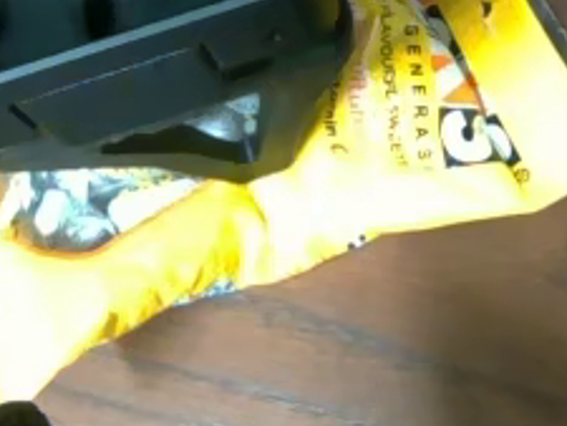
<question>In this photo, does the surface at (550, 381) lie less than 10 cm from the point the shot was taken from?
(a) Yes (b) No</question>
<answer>b</answer>
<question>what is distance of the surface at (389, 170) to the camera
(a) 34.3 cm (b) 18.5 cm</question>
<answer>b</answer>
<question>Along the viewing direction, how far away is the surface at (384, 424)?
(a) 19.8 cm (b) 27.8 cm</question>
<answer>a</answer>
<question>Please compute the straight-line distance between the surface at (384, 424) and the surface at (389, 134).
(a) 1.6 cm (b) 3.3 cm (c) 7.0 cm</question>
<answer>c</answer>
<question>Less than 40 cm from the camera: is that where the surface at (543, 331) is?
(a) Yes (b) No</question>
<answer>a</answer>
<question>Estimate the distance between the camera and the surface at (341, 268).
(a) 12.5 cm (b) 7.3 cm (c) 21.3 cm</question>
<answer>c</answer>
